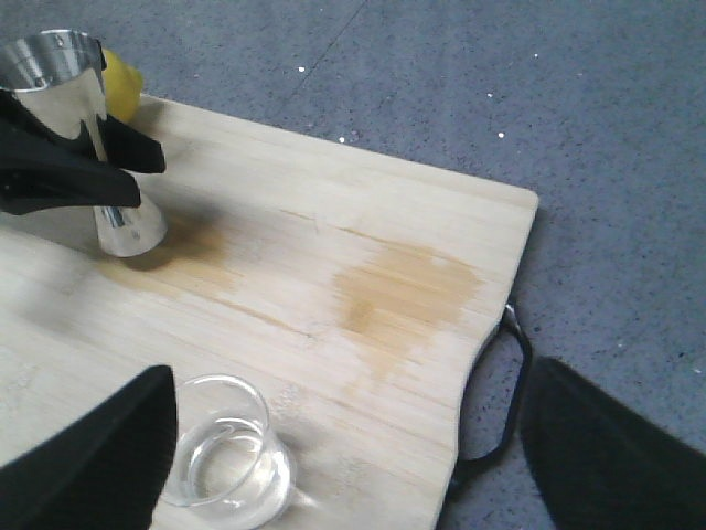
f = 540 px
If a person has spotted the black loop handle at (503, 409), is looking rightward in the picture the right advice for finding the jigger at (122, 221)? no
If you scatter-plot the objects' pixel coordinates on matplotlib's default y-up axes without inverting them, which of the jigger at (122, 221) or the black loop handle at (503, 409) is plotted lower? the jigger
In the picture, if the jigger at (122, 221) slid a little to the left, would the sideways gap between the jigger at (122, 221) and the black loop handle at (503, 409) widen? yes
